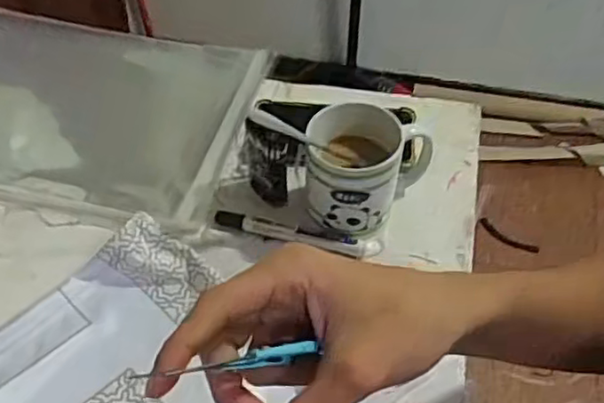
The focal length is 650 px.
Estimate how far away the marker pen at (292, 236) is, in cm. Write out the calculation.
Edge pixels: (213, 218), (371, 253)
Actual size parallel to the image plane ≈ 14.8 cm
Size in the image = √((371 − 213)² + (253 − 218)²) = 162 px
Distance from the camera = focal length × actual size ÷ size in the image = 650 × 14.8 ÷ 162 = 59.4 cm
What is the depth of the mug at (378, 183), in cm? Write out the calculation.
Edge pixels: (360, 103), (360, 237)
Actual size parallel to the image plane ≈ 11.9 cm
Size in the image = 237 − 103 = 134 px
Distance from the camera = focal length × actual size ÷ size in the image = 650 × 11.9 ÷ 134 = 57.7 cm
